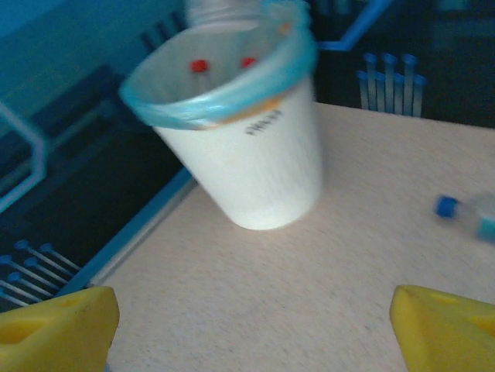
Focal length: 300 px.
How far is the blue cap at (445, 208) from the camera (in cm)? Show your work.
True size ≈ 3.0 cm
Edges: (444, 217), (449, 196)
Size in the image = √((449 − 444)² + (217 − 196)²) = 22 px
Distance from the camera = focal length × true size / size in the image = 300 × 3.0 / 22 = 40.9 cm
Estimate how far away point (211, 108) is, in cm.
34.3
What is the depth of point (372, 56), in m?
0.58
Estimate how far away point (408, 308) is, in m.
0.08
